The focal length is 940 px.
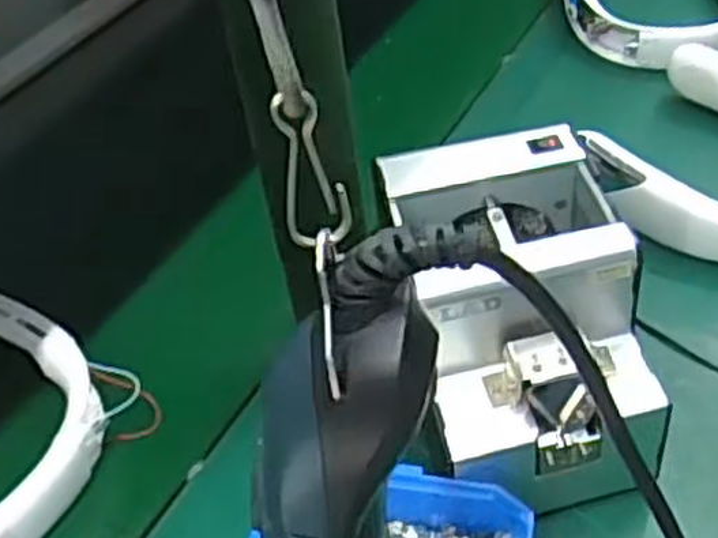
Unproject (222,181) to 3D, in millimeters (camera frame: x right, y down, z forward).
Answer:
(-212, -141, 1557)

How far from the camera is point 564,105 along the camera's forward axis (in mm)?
854

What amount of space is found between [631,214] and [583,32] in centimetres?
30.2

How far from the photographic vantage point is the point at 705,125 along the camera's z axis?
2.696 feet

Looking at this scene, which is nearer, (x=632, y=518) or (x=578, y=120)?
(x=632, y=518)

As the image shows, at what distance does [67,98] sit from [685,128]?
38.50 inches

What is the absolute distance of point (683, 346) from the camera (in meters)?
0.629

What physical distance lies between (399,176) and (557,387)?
15.4 cm

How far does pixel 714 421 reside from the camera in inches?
23.13

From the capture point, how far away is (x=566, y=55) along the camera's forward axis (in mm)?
910

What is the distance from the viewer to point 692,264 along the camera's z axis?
0.693 meters

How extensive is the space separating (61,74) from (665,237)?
1.047m

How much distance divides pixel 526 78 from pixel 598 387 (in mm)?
689

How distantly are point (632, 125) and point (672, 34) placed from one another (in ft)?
0.323

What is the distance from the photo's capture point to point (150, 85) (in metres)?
1.493

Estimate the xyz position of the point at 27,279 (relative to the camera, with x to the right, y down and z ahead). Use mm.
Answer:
(-480, 14, 1492)

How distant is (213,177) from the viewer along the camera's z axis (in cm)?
155.5

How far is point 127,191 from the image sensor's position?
5.032ft

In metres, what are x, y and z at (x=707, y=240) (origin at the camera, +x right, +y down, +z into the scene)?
(0.264, -0.021, 0.683)
